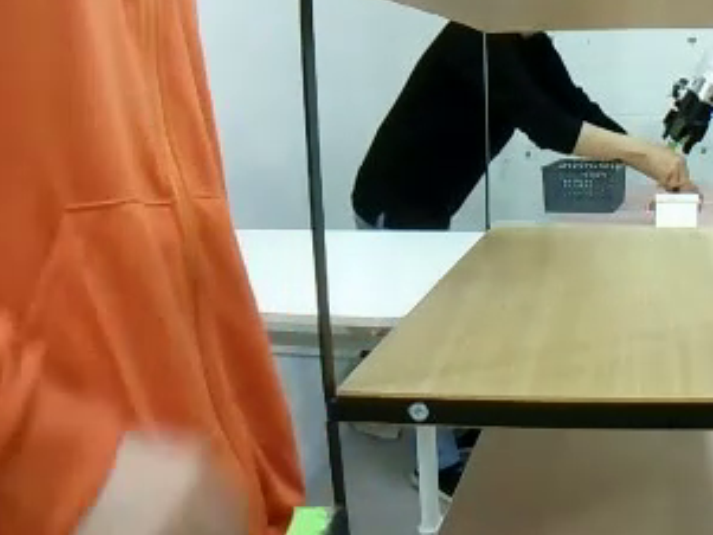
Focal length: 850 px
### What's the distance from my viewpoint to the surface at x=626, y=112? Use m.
I'd say 3.385m.

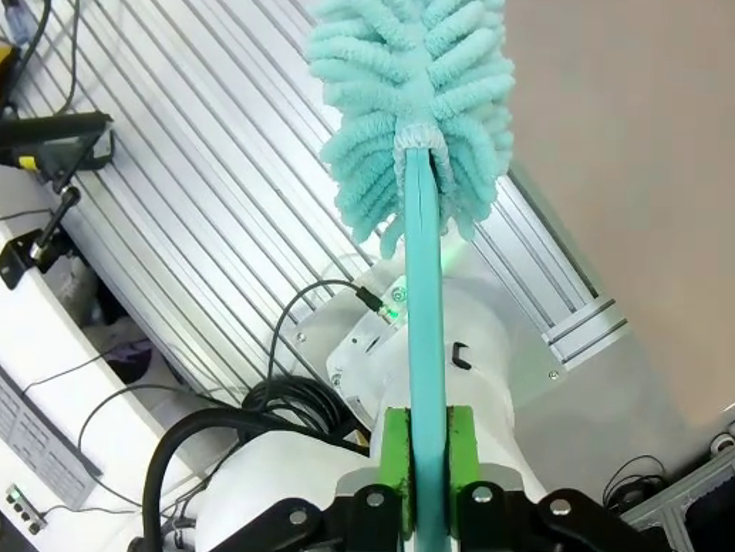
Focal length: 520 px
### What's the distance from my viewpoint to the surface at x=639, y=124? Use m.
I'd say 0.339m.

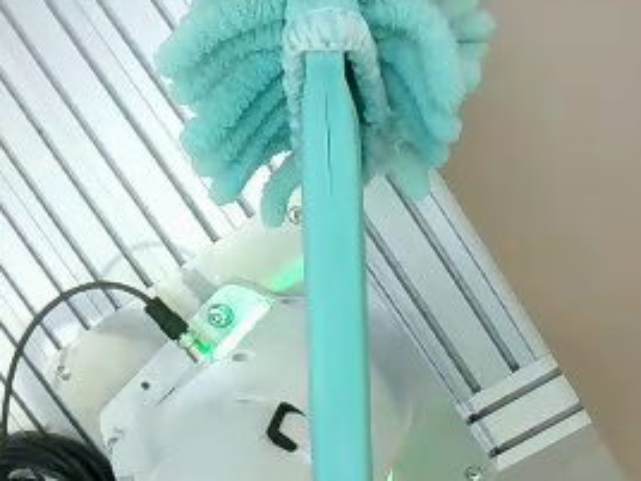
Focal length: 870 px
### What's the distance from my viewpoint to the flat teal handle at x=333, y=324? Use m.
I'd say 0.126m.

